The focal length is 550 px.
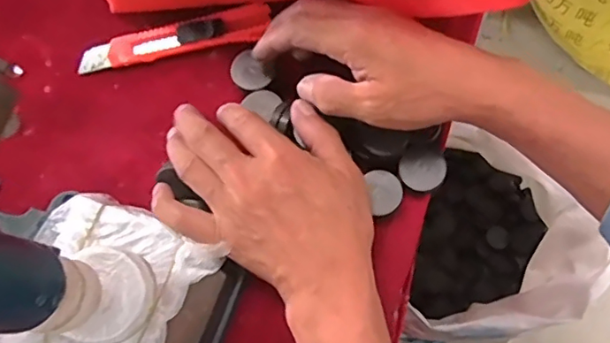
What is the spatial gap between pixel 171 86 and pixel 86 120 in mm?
69

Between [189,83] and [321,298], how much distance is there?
20.6 centimetres

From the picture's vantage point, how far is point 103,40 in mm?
456

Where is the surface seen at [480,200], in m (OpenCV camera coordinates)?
(0.243, 0.039, 0.724)

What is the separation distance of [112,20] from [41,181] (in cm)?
13.4

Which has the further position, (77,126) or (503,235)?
(503,235)

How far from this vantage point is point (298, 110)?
0.37 m

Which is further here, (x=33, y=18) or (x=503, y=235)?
(x=503, y=235)

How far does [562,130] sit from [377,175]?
0.12 m

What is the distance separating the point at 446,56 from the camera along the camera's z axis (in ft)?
1.07

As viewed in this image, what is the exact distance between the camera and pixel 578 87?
1.13 meters

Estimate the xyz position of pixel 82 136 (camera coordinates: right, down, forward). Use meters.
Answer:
(-0.162, -0.025, 0.440)

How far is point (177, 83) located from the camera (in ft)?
1.43

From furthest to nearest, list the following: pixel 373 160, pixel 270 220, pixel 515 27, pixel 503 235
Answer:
pixel 515 27 → pixel 503 235 → pixel 373 160 → pixel 270 220

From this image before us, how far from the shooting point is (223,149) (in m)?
0.35

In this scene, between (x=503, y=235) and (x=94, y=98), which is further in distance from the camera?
(x=503, y=235)

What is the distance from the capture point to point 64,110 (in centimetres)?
44.8

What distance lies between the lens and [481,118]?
32.7 centimetres

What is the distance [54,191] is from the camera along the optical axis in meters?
0.43

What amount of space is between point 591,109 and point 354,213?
16.3cm

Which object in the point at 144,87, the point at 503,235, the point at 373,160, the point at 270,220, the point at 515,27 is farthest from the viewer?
the point at 515,27

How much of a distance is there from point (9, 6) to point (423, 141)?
34.7 cm

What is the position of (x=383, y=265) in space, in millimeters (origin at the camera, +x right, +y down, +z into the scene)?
(54, 65, 366)
